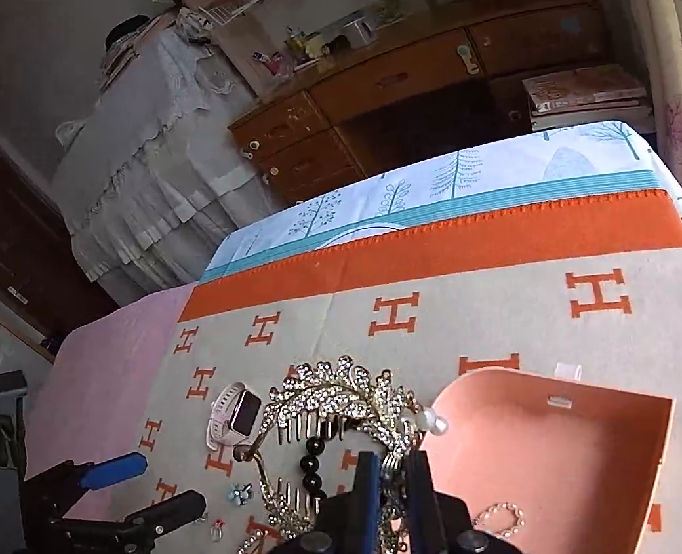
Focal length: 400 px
<question>Along the viewing direction, how far away is the spot at 467,412?
[1] 22.8 cm [2] 10.9 cm</question>
<answer>1</answer>
<question>Estimate depth: the spot at 97,244.
[1] 198.6 cm [2] 141.4 cm [3] 278.8 cm</question>
<answer>1</answer>
<question>I'd like the distance from the camera to the spot at 530,305.
[1] 50.6 cm [2] 27.9 cm</question>
<answer>2</answer>
<question>Give the depth of the spot at 505,212 relative to the camera.
[1] 10.0 cm [2] 19.0 cm [3] 36.3 cm [4] 69.2 cm</question>
<answer>3</answer>
<question>what depth is the spot at 540,369 at
[1] 24.0 cm [2] 12.1 cm [3] 47.5 cm [4] 6.1 cm</question>
<answer>1</answer>
<question>Find the distance between the spot at 121,291 and the spot at 505,212.
[1] 496.0 cm [2] 2072.7 cm [3] 1013.9 cm [4] 242.6 cm</question>
<answer>4</answer>
<question>Find the depth of the spot at 121,291.
[1] 224.6 cm [2] 689.0 cm [3] 128.2 cm [4] 393.4 cm</question>
<answer>1</answer>
<question>What's the depth of the spot at 445,19 in this frame?
[1] 95.1 cm [2] 45.3 cm</question>
<answer>1</answer>
